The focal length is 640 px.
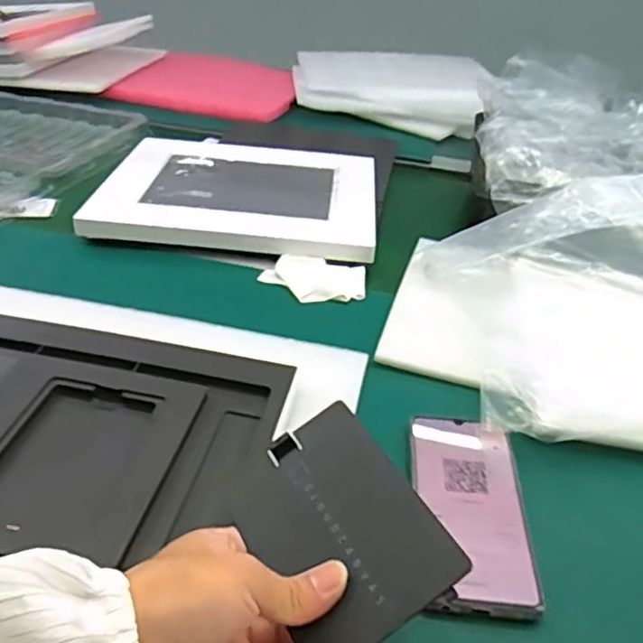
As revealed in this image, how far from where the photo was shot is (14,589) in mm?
205

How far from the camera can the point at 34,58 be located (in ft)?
3.356

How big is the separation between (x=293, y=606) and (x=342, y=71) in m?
0.980

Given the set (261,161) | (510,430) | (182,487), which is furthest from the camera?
(261,161)

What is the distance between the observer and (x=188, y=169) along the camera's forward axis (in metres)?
0.800

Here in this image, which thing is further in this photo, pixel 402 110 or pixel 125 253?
pixel 402 110

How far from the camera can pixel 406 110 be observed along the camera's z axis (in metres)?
1.055

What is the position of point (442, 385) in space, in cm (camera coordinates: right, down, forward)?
(9.5, 5.0, 50.6)

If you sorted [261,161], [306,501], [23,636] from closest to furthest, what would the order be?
[23,636]
[306,501]
[261,161]

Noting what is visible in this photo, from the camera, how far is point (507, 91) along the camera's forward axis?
82.5cm

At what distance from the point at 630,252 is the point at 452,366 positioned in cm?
24.8

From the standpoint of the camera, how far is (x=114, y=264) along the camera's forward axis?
2.089 ft

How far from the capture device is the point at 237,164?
0.811 meters

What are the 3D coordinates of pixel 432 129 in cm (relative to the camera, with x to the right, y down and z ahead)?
(17.9, -31.1, 103.9)

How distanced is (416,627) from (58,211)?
615 millimetres

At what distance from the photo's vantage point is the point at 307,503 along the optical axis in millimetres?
325

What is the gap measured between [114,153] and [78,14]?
1.491 feet

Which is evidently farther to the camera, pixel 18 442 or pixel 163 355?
pixel 163 355

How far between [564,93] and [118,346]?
633mm

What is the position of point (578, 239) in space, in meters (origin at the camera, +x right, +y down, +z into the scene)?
(0.247, -0.078, 0.616)

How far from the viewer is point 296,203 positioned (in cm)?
71.5

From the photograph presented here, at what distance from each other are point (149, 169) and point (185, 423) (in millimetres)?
434
